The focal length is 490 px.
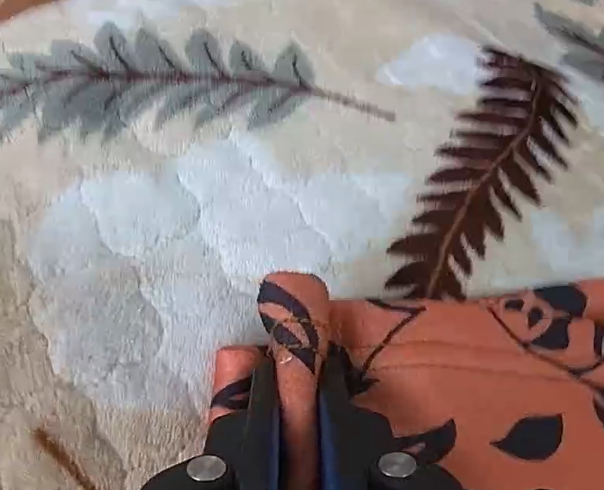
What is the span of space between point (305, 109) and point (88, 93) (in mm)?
86

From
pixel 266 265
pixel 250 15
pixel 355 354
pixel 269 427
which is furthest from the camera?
pixel 250 15

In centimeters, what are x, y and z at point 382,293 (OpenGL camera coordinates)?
(2.5, -1.5, -15.0)

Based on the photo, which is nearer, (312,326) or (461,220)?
(312,326)

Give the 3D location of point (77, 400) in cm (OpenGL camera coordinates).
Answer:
(-5.8, -4.1, -11.3)

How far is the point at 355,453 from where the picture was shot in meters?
0.08

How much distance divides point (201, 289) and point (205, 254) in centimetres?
1.2

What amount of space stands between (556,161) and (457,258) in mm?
90

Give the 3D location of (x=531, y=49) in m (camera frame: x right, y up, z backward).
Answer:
(0.139, 0.117, -0.254)

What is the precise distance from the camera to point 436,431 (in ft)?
0.34

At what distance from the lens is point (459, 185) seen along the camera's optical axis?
183 mm

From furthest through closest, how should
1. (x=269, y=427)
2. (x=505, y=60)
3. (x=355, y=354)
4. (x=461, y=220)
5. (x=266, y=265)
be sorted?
(x=505, y=60), (x=461, y=220), (x=266, y=265), (x=355, y=354), (x=269, y=427)

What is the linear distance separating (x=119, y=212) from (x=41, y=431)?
0.07m

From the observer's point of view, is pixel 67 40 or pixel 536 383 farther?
pixel 67 40

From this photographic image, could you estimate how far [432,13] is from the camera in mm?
246

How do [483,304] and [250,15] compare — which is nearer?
[483,304]

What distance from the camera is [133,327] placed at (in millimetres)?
128

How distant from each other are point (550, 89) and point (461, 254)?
13.5 cm

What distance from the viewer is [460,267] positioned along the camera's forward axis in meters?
0.16

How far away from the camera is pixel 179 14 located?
0.20 meters

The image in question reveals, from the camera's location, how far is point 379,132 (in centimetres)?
18.9

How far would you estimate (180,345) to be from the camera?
0.13m

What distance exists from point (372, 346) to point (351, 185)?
71 mm
